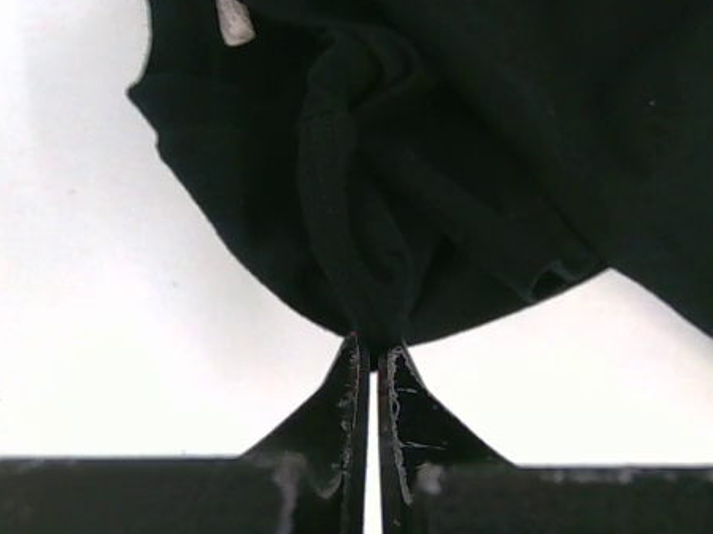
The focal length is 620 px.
**Question:** Which object lies further away from the lens, pixel (154,34) or pixel (96,455)?
**Answer:** Pixel (96,455)

**Question:** Which object lies further away from the lens, pixel (558,355) or pixel (432,221)?
**Answer:** Pixel (558,355)

**Question:** What's the z-distance of pixel (440,288) from the camera (cm)? Roughly is fine.
**Answer:** 24 cm

**Question:** Depth of pixel (593,274) from the viewer (cm)? Roughly is fine.
**Answer:** 26 cm

